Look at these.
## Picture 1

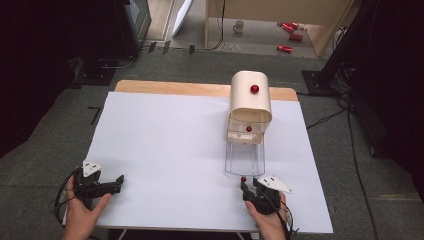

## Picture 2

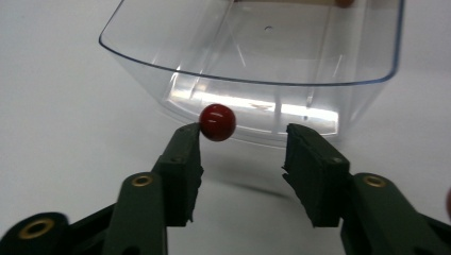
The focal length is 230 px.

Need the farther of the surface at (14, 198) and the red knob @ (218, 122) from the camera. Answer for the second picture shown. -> the surface at (14, 198)
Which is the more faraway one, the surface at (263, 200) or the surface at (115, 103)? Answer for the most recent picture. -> the surface at (115, 103)
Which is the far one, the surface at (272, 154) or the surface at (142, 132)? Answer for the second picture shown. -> the surface at (142, 132)
